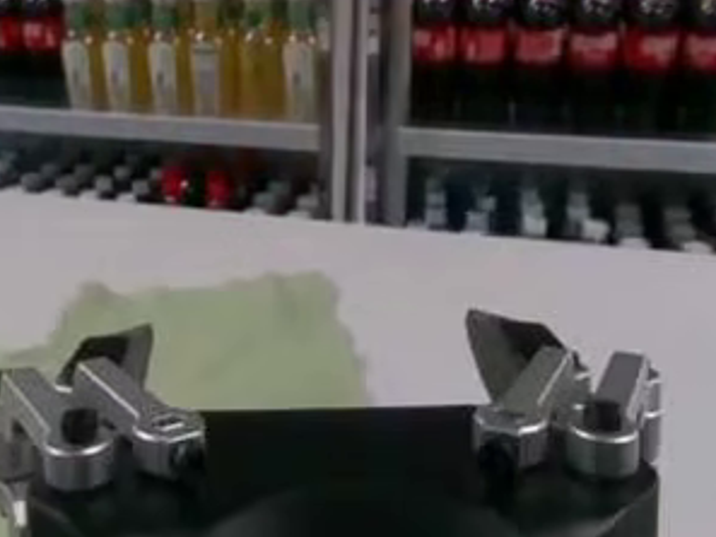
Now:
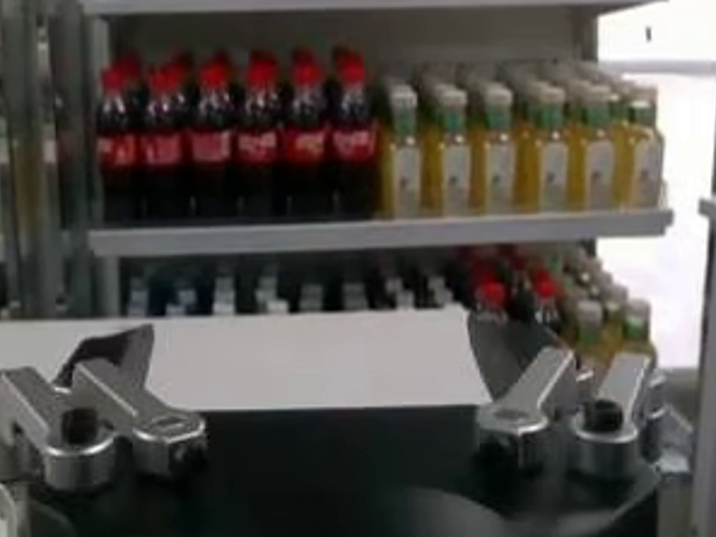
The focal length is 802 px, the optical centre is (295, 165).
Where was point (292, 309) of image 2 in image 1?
[610, 233]
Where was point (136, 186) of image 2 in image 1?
[452, 84]
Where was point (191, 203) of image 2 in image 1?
[508, 106]
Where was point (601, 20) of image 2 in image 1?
out of view
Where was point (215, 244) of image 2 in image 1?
[533, 153]
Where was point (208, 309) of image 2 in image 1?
[514, 222]
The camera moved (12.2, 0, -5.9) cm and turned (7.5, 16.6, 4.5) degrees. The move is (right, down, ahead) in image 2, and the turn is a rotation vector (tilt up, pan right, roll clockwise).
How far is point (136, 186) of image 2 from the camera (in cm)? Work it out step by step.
Match in image 1: (452, 84)
Lens distortion: small
Corrected for the turn = (452, 84) rotated by (-7.5, -16.6, -4.5) degrees = (215, 188)
Shift in x = 215 - 136 = 79 px
Pixels from centre = 215 - 295 = -80 px
Depth = (focal length * move right - pixels from centre * move ahead) / shift = (802 * 12.2 - (-80) * (-5.9)) / 79 = (9784.4 - 472) / 79 = 9312.4 / 79 = 117.9 cm
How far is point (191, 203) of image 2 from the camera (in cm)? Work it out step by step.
Match in image 1: (508, 106)
Lens distortion: small
Corrected for the turn = (508, 106) rotated by (-7.5, -16.6, -4.5) degrees = (270, 205)
Shift in x = 270 - 191 = 79 px
Pixels from centre = 270 - 295 = -25 px
Depth = (focal length * move right - pixels from centre * move ahead) / shift = (802 * 12.2 - (-25) * (-5.9)) / 79 = (9784.4 - 147.5) / 79 = 9636.9 / 79 = 122.0 cm
